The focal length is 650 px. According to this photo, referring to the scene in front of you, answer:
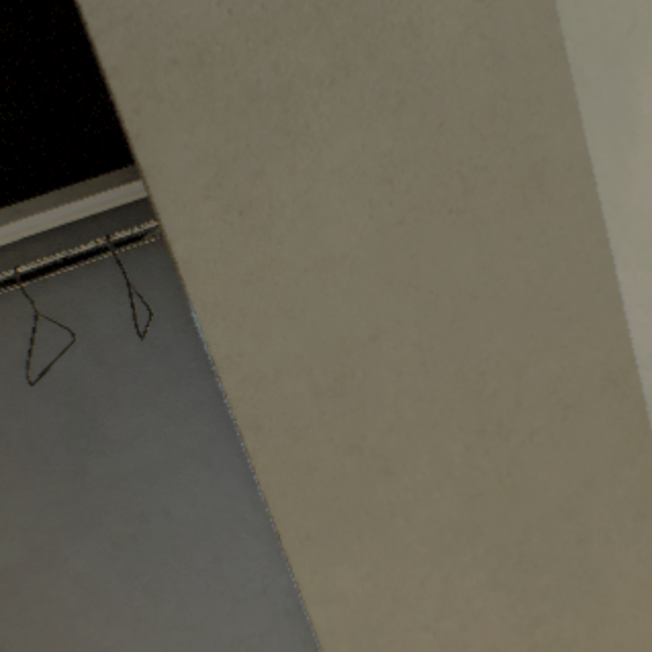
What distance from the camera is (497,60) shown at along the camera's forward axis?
65 cm

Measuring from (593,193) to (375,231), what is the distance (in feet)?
0.80

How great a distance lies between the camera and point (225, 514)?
1.38 meters

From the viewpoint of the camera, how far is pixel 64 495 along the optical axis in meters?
1.28

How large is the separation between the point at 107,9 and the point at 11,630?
1241 mm

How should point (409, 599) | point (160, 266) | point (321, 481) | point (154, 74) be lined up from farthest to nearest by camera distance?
point (160, 266) → point (409, 599) → point (321, 481) → point (154, 74)

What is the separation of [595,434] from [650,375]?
88.9 inches

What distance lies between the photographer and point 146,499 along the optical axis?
52.1 inches

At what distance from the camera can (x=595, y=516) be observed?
763 mm

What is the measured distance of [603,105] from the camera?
245cm

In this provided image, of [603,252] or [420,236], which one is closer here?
[420,236]

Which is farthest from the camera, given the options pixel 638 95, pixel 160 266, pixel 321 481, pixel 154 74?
pixel 638 95

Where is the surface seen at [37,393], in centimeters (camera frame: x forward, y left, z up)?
(124, 56, -13)

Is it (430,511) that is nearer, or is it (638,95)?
(430,511)

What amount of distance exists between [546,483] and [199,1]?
1.98 feet

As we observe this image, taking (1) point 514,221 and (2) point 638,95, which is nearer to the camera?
(1) point 514,221

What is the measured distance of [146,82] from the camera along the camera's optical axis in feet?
1.85

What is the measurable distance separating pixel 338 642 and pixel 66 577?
0.83 meters

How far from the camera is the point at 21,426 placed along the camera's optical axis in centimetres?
124

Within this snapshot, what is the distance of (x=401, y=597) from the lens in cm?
71

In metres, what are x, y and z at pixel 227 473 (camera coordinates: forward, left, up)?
(1.36, 0.21, -0.31)

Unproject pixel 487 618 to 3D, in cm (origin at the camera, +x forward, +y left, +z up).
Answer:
(74, -18, -33)

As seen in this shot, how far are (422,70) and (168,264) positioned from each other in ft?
2.51
